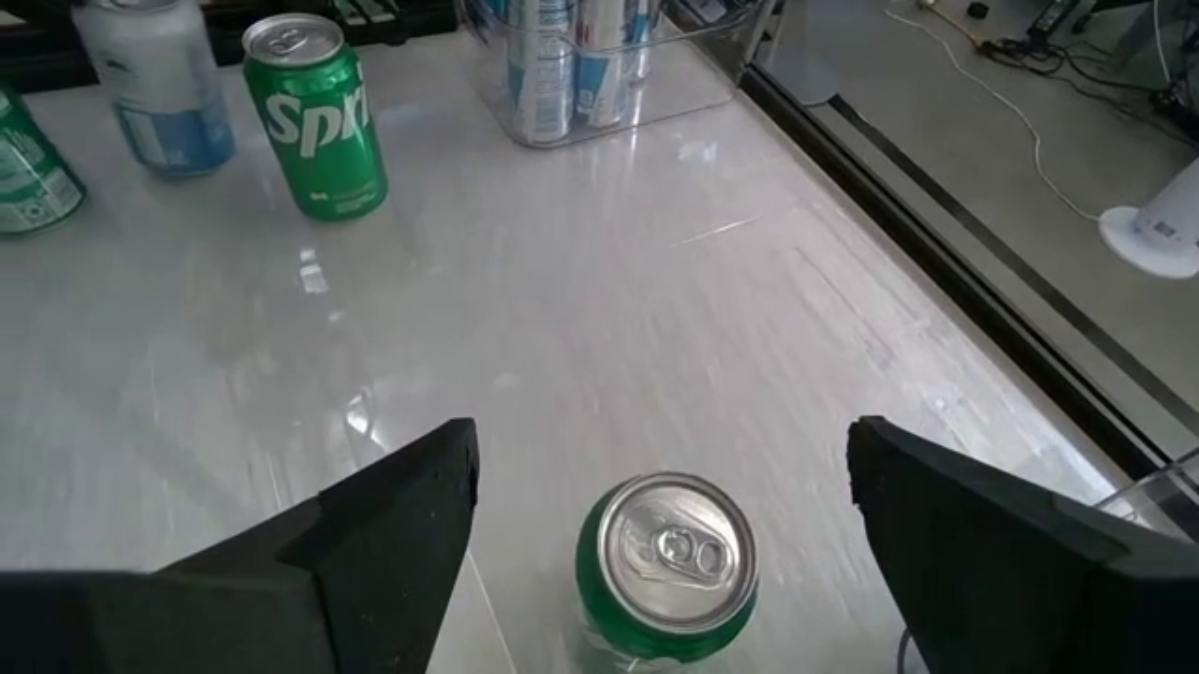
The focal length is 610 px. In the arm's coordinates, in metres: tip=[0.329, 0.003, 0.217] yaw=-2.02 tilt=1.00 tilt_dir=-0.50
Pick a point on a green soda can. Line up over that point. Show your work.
Green soda can: at (667, 549)
Going straight down, the gripper lands at: (615, 595)
Gap right in the picture: about 0.018 m
Gap up in the picture: about 0.015 m
Picture right, in the arm's axes = (cos(yaw), sin(yaw)) = (cos(-2.02), sin(-2.02)) = (-0.434, -0.901)
Picture up, in the arm's axes = (-sin(yaw), cos(yaw)) = (0.901, -0.434)
Move = gap right * picture right + gap up * picture up = 0.018 * (-0.434, -0.901) + 0.015 * (0.901, -0.434) = (0.006, -0.023) m
Target = tip + move = (0.329, 0.003) + (0.006, -0.023) = (0.335, -0.020) m
Distance to move = sqrt(0.006^2 + (-0.023)^2) = 0.024 m
Lined up before the move (within 0.02 m)? 0.024 >= 0.02, so no
